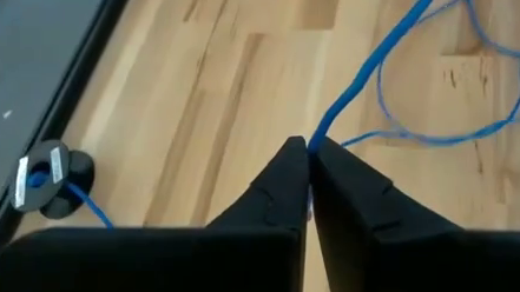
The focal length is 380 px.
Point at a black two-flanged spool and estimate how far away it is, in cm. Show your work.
Pixel: (64, 165)
Edges: (14, 169), (89, 188)
Size in pixels = sqrt((89 - 14)^2 + (188 - 169)^2) = 77 px
Real size ≈ 7.5 cm
Depth = focal length * real size / size in pixels = 380 * 7.5 / 77 = 37.0 cm
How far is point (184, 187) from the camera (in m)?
0.330
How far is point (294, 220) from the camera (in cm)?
6.1
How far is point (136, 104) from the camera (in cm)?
39.4
